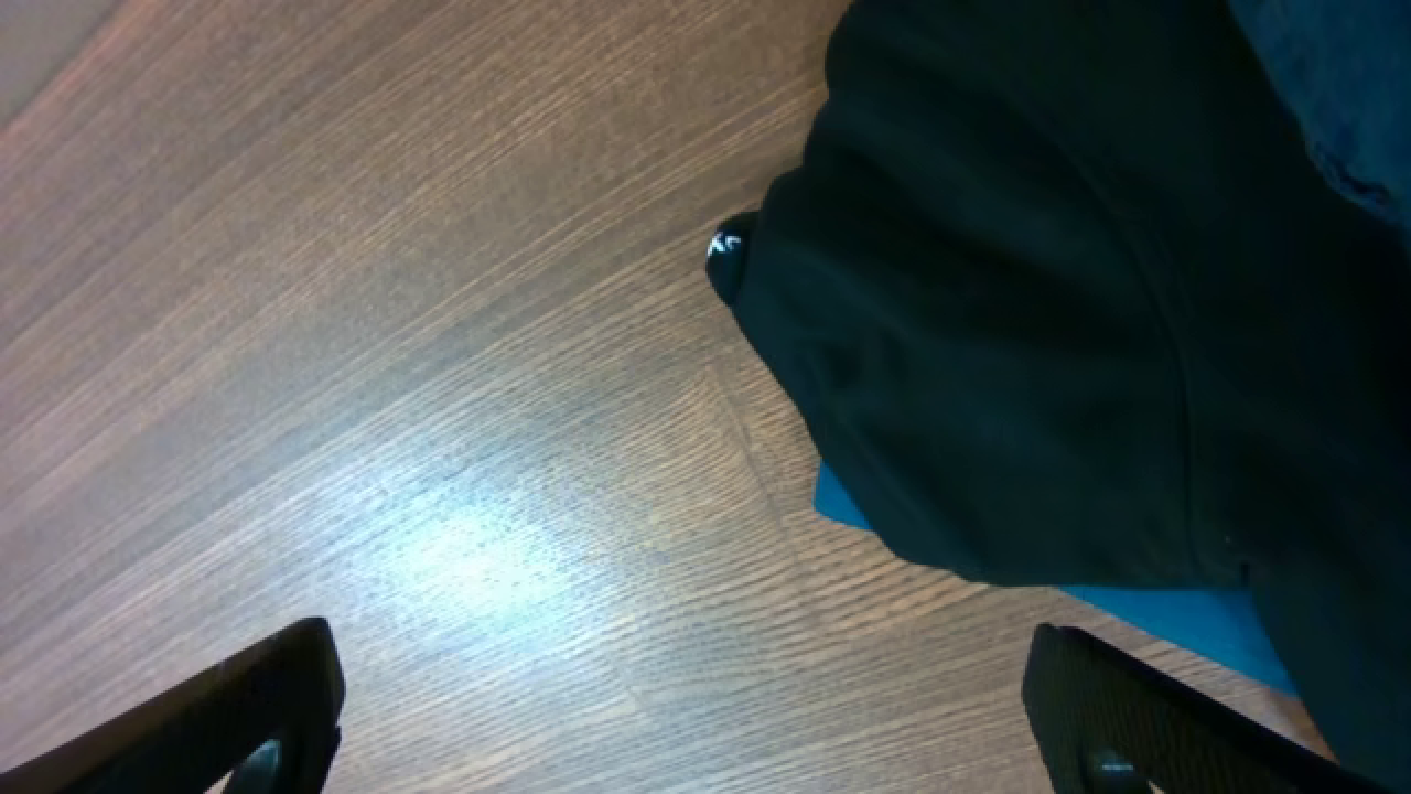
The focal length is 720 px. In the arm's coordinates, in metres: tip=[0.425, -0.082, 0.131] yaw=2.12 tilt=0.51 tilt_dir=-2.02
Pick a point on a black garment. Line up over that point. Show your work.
Black garment: at (1065, 294)
Going straight down, the gripper lands at: (825, 505)
Error right in the image ≈ 0.065 m
Error up in the image ≈ 0.061 m
Image right, in the arm's axes = (cos(yaw), sin(yaw)) = (cos(2.12), sin(2.12)) = (-0.522, 0.853)
Image up, in the arm's axes = (-sin(yaw), cos(yaw)) = (-0.853, -0.522)
Move = error right × image right + error up × image up = 0.065 × (-0.522, 0.853) + 0.061 × (-0.853, -0.522) = (-0.086, 0.024) m
Goal = tip + move = (0.425, -0.082) + (-0.086, 0.024) = (0.339, -0.058) m
Distance to move = √((-0.086)² + 0.024²) = 0.089 m
Lined up before moving (within 0.02 m)? 0.089 ≥ 0.02, so no
